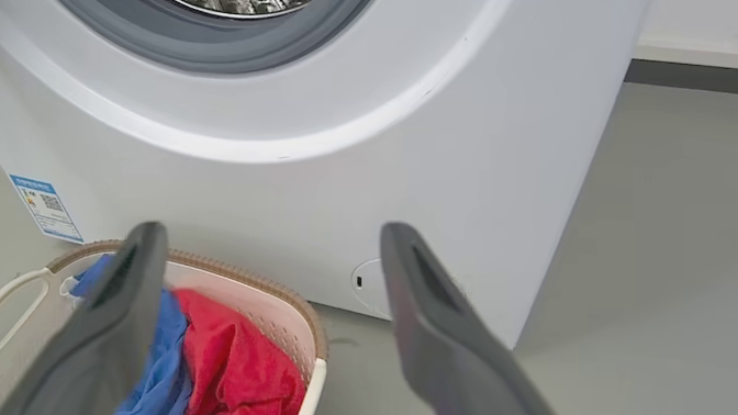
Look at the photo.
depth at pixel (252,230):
552mm
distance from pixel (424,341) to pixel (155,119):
467mm
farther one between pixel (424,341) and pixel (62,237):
pixel (62,237)
